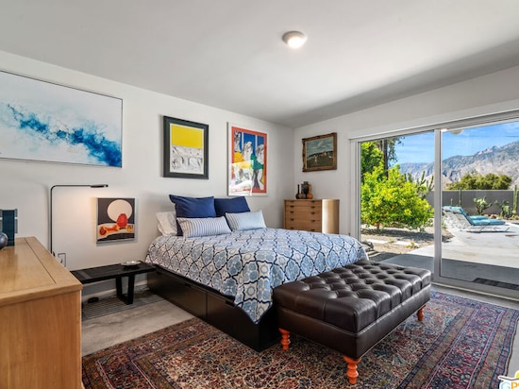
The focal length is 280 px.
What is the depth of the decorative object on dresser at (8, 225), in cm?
202.7
